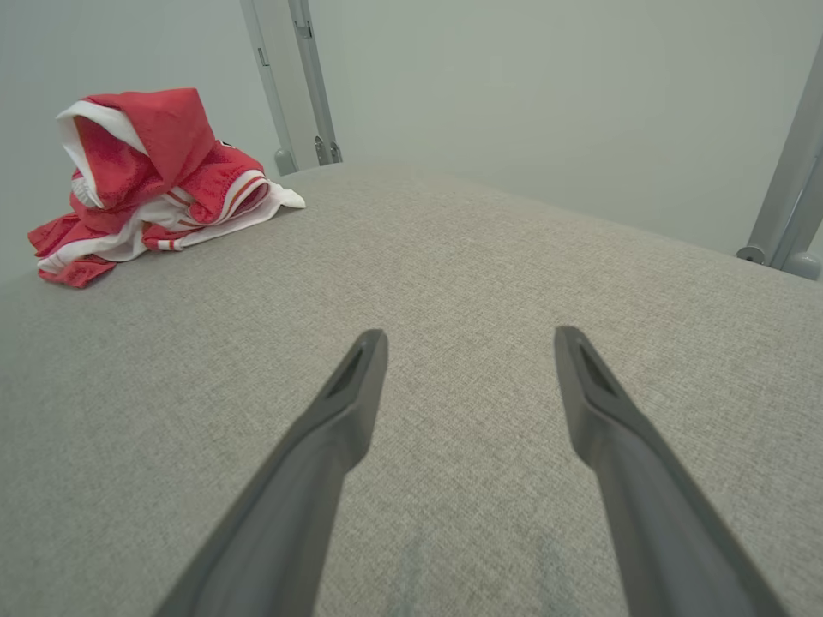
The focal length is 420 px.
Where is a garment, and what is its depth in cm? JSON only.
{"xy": [171, 189], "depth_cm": 34.9}
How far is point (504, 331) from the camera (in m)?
0.243
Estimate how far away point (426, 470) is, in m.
0.178
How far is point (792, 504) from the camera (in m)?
0.155
